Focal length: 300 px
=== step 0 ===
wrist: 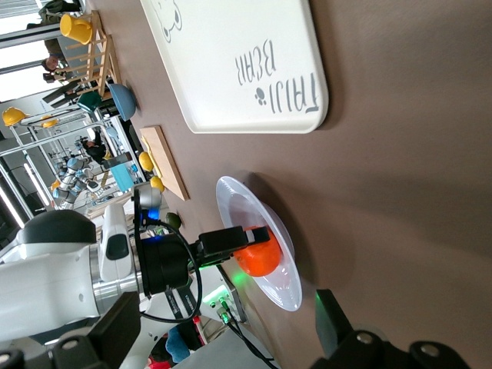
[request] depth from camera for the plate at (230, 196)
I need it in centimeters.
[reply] 46.0 centimetres
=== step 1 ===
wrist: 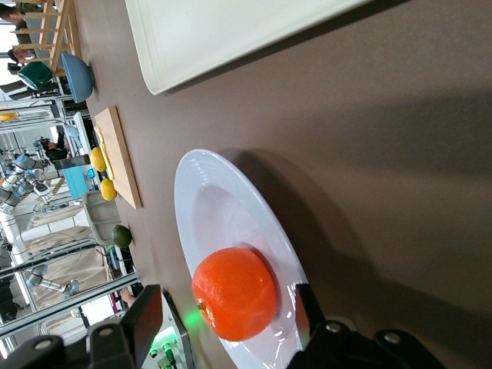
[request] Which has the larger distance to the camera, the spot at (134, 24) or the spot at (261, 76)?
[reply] the spot at (134, 24)
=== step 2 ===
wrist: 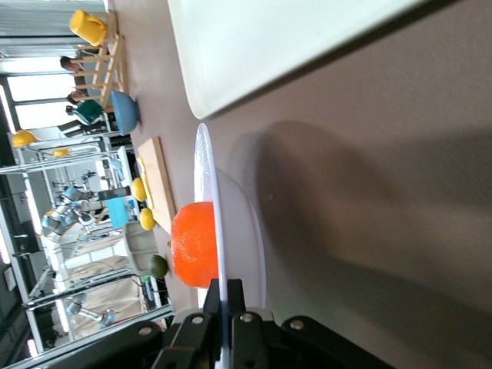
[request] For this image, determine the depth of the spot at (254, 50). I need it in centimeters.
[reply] 22.8 centimetres
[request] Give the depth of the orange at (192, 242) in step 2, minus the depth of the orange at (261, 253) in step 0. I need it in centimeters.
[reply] -21.0 centimetres
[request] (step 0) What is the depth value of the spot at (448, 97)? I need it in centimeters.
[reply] 15.9 centimetres
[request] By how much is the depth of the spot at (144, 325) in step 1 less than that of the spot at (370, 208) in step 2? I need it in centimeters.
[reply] 3.5 centimetres
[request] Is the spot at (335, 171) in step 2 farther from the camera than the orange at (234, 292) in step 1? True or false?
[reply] false
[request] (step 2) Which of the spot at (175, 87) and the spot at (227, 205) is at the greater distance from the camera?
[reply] the spot at (175, 87)
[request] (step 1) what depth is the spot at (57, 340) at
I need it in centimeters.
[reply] 10.3 centimetres
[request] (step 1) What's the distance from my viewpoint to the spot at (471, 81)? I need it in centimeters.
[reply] 10.0 centimetres
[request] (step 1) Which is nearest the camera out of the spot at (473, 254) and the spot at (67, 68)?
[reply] the spot at (473, 254)
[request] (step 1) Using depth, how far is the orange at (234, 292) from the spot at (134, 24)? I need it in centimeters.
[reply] 31.8 centimetres
